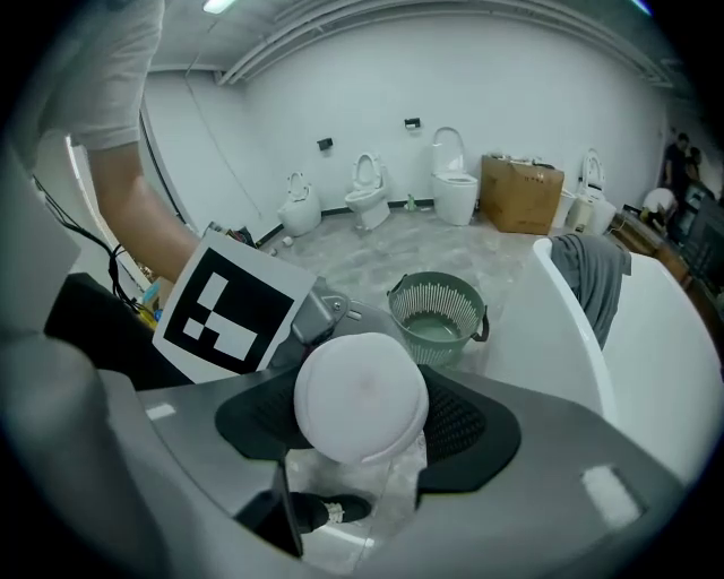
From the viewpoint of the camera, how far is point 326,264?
4.893 feet

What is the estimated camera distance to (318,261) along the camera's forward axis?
155.9 centimetres

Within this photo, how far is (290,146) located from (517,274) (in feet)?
9.792

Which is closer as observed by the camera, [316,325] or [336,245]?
[316,325]

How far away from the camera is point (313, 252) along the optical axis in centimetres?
172.1

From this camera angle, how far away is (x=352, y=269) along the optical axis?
134.2cm

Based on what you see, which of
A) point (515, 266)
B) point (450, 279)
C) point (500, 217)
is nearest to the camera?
point (450, 279)

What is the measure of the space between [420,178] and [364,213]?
0.936 m

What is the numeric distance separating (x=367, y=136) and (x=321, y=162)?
0.711 meters

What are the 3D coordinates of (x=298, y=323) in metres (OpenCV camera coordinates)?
(-0.036, 0.023, 0.091)

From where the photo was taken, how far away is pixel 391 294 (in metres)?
0.669

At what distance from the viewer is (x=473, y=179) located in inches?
52.39

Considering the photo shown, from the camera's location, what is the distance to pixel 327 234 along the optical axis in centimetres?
199.0

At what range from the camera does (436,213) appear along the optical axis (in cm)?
185.2

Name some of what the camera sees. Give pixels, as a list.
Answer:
- grey towel (587, 270)
- white cap (360, 396)

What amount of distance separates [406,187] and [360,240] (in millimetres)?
1056

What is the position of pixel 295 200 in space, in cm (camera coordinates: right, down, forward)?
(-93.7, -115.4, 216.6)

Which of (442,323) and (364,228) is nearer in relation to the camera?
(442,323)
